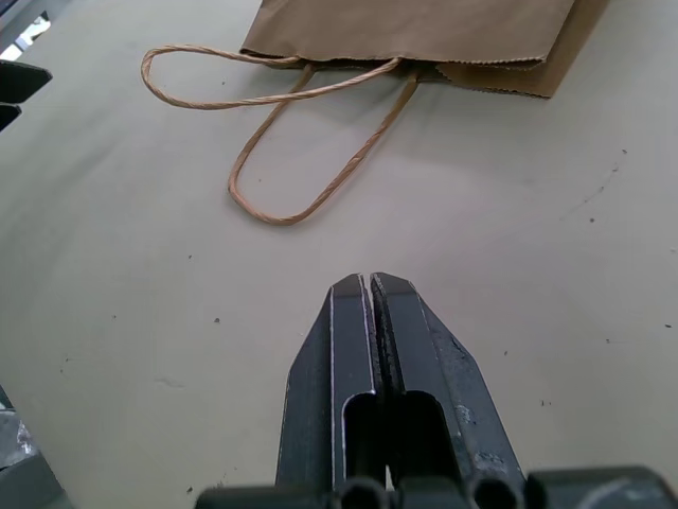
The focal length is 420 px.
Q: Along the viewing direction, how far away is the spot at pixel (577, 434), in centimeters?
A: 9.6 cm
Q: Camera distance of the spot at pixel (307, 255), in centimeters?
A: 15.7 cm
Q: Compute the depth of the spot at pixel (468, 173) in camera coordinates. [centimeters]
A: 14.5 cm
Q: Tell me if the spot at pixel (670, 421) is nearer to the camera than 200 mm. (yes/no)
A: yes
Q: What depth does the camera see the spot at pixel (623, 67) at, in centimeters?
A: 13.9 cm
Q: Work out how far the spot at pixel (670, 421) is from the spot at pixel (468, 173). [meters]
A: 0.089 m
